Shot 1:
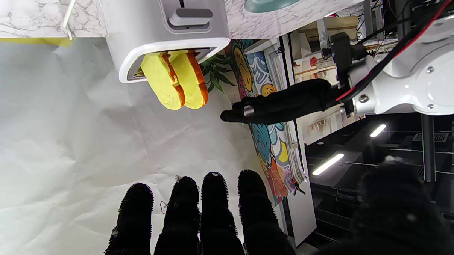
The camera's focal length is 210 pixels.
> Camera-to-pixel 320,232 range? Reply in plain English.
Estimated at 2941 mm.
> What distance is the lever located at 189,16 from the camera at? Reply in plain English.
The camera is 207 mm from the lever located at 189,16.
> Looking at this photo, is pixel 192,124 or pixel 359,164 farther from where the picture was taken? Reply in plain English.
Probably pixel 359,164.
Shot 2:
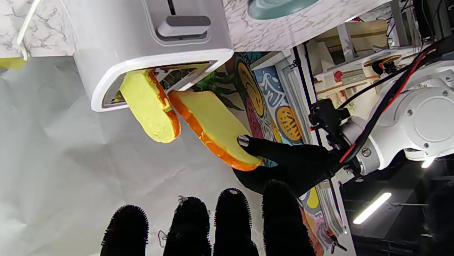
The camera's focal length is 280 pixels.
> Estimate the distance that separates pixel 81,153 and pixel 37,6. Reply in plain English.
Around 587 mm, point to point.
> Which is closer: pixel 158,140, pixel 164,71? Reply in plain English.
Pretty sure it's pixel 164,71.
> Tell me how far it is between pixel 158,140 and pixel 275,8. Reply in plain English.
Close to 431 mm.
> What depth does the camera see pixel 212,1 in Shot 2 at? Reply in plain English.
Somewhere near 267 mm.
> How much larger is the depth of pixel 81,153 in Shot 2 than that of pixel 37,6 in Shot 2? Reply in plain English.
Approximately 495 mm.
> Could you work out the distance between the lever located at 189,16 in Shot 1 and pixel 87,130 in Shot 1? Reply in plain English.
Roughly 779 mm.
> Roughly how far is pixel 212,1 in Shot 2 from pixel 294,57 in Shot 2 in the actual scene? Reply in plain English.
I'd say 1322 mm.
